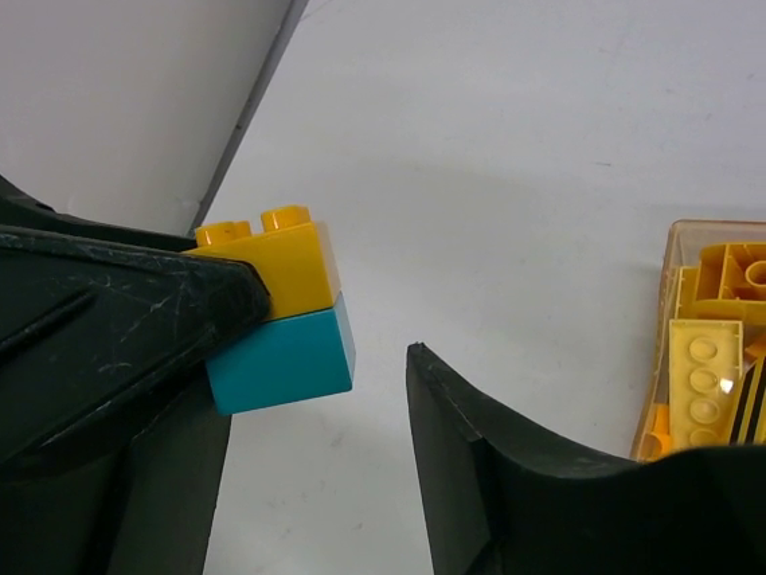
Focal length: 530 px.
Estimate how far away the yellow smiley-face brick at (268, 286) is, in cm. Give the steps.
Actual span ≈ 1.9 cm
Edge pixels: (256, 234), (276, 319)
Span in the image = sqrt((276 - 256)^2 + (319 - 234)^2) = 87 px
Distance = focal length * actual span / span in the image = 530 * 1.9 / 87 = 11.6 cm
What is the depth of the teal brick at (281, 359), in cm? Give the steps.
Actual span ≈ 1.8 cm
Edge pixels: (272, 321), (292, 401)
Span in the image = sqrt((292 - 272)^2 + (401 - 321)^2) = 82 px
Distance = focal length * actual span / span in the image = 530 * 1.8 / 82 = 11.6 cm
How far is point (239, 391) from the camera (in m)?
0.120
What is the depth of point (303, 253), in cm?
11.5
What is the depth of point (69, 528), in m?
0.060
